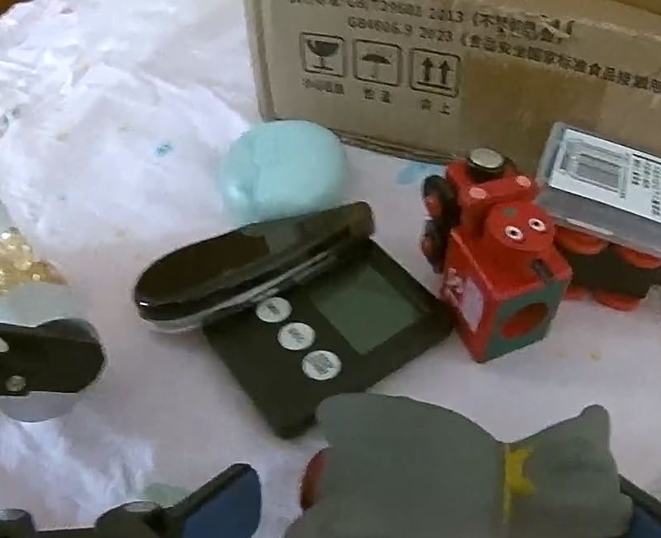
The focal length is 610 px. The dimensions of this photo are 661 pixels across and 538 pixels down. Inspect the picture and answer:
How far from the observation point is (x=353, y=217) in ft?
0.69

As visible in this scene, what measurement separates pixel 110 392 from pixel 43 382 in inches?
1.55

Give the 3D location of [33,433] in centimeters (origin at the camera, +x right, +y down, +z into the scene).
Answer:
(-10.0, 5.0, 17.9)

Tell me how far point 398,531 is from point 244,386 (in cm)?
8.4

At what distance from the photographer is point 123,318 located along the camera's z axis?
0.688 ft

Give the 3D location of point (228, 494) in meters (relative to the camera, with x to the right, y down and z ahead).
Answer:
(-0.021, 0.044, 0.115)

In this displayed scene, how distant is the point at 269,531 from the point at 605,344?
124mm

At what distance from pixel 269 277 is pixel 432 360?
0.06 m

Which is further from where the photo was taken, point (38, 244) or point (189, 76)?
point (189, 76)

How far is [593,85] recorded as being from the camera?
0.20 m

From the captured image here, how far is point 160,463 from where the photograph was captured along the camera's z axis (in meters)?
0.17

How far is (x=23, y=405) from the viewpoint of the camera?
15.1 centimetres

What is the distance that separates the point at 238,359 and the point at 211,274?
0.03 m

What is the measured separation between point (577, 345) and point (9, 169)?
10.75 inches

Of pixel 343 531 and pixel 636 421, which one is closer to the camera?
pixel 343 531

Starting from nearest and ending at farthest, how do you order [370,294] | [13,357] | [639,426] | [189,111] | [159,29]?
1. [13,357]
2. [639,426]
3. [370,294]
4. [189,111]
5. [159,29]

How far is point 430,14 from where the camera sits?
0.21 m

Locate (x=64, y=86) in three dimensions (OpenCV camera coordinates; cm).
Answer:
(-16.2, -11.1, 33.0)

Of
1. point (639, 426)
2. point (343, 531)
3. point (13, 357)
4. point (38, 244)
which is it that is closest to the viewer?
point (343, 531)

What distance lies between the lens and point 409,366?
18.8 cm

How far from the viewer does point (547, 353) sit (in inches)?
7.38

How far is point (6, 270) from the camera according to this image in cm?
17.4

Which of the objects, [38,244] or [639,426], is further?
[38,244]
